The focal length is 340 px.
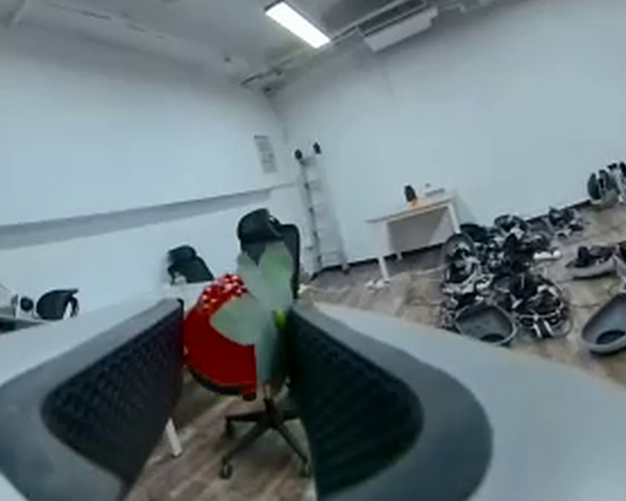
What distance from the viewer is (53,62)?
1.891m

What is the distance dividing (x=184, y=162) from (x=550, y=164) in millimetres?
4187

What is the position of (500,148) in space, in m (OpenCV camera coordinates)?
(2.332, -1.112, 3.983)

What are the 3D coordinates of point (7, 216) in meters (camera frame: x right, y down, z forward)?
(-1.926, -0.088, 1.695)

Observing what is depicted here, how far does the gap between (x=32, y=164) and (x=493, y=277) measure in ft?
12.285

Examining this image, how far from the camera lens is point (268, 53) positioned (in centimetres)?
405.6

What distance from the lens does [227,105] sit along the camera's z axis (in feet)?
12.755

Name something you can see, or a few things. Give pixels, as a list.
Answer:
- strawberry (214, 334)

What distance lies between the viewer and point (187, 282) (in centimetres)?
302.7

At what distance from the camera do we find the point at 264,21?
3278mm

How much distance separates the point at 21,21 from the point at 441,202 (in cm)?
439.0

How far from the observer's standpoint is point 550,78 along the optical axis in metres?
3.512

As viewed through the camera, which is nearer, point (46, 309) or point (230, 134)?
point (46, 309)

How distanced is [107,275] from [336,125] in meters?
3.625

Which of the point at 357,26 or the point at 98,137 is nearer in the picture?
the point at 98,137

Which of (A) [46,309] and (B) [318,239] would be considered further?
(B) [318,239]

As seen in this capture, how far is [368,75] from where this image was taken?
4357mm

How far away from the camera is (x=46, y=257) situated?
1958 mm
